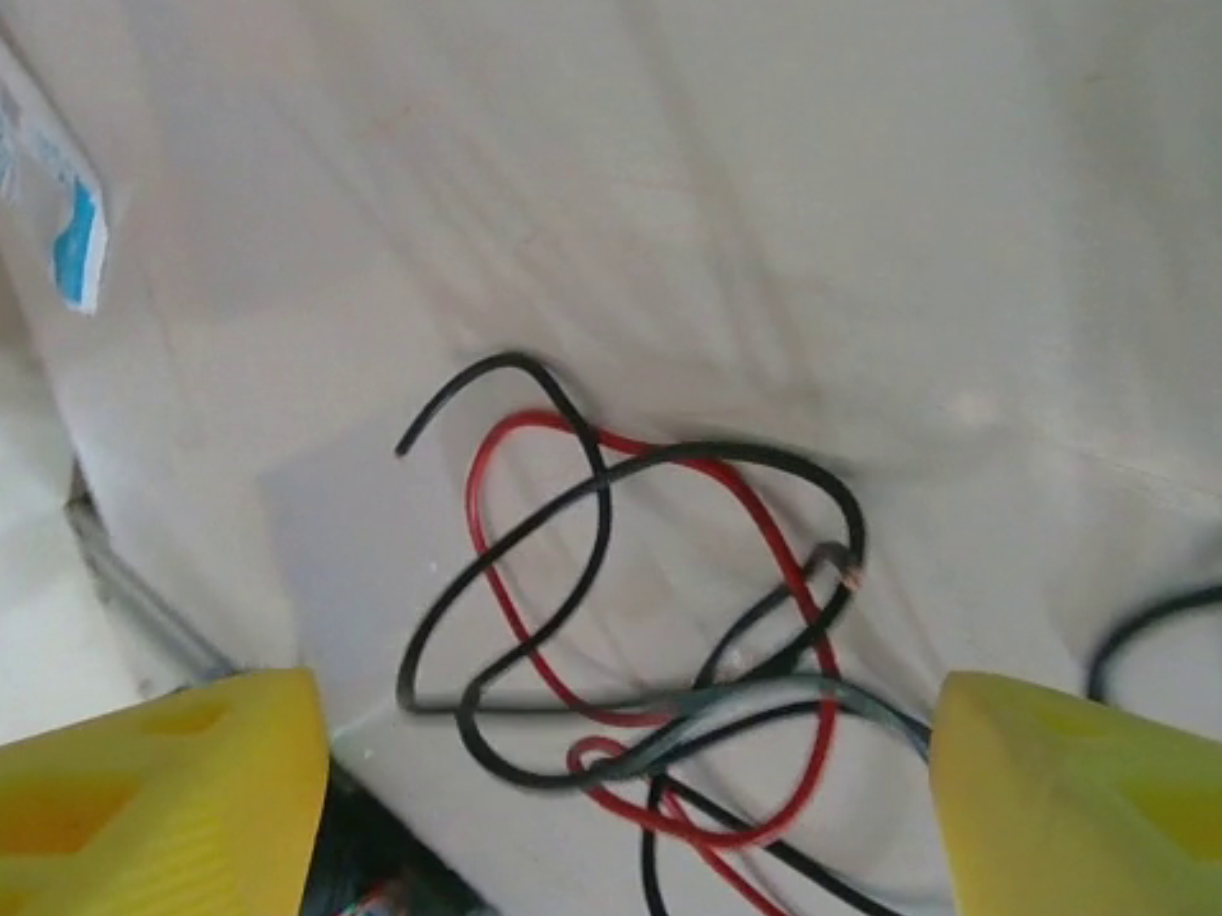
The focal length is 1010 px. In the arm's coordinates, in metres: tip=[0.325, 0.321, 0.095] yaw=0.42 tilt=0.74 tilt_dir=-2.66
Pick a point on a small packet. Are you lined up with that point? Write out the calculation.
Small packet: pixel (26, 151)
Spot straight below the gripper: (1002, 398)
Offset right in the picture: about -0.395 m
Offset up in the picture: about -0.045 m (measured parallel to the ground, though from here the point appears above the landing spot)
Picture right, in the arm's axes = (cos(yaw), sin(yaw)) = (cos(0.42), sin(0.42)) = (0.913, 0.408)
Picture up, in the arm's axes = (-sin(yaw), cos(yaw)) = (-0.408, 0.913)
Move = offset right * picture right + offset up * picture up = -0.395 * (0.913, 0.408) + (-0.045) * (-0.408, 0.913) = (-0.342, -0.202) m
Goal = tip + move = (0.325, 0.321) + (-0.342, -0.202) = (-0.017, 0.119) m
Length of the move = sqrt((-0.342)^2 + (-0.202)^2) = 0.397 m
Lined up (within 0.02 m)? 0.397 >= 0.02, so no
